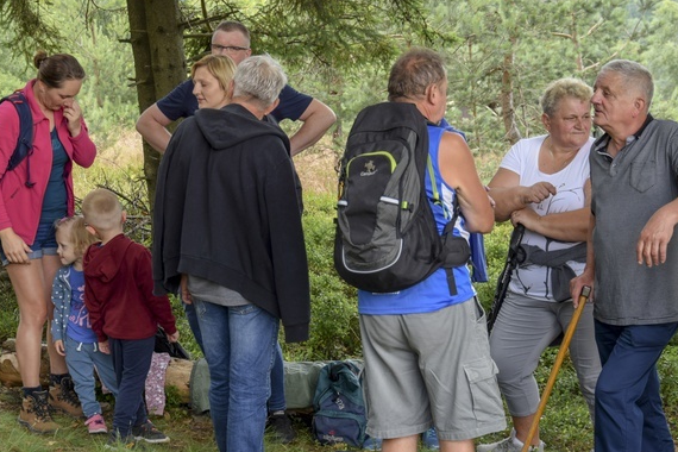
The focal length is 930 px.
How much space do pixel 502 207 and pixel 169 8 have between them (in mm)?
3702

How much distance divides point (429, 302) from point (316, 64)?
621 cm

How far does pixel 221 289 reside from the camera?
4122 millimetres

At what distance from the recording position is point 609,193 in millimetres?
3995

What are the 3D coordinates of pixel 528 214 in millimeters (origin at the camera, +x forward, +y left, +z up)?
(4668, -962, 57)

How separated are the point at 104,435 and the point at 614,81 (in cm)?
333

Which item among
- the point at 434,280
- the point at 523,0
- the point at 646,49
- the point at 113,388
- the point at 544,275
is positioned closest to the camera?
the point at 434,280

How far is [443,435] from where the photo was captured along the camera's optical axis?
12.2 feet

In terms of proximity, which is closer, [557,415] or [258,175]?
[258,175]

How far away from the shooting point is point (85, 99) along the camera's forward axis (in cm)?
2413

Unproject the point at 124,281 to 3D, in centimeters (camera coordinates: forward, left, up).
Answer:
(506, 116, -30)

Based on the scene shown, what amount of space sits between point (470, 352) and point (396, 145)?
88 cm

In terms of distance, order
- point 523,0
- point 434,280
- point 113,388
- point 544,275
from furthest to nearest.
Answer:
point 523,0
point 113,388
point 544,275
point 434,280

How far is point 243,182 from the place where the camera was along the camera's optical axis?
13.3ft

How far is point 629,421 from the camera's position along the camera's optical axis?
398 cm

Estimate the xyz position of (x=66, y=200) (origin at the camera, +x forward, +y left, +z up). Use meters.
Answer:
(5.33, 1.55, 0.15)

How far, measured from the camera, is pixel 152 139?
553cm

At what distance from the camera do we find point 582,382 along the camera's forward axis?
4.72 m

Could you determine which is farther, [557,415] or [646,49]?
[646,49]

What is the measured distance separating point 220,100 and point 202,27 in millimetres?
3992

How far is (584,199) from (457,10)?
13.9 metres

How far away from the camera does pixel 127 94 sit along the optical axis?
2546 cm

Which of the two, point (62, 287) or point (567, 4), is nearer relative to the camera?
point (62, 287)
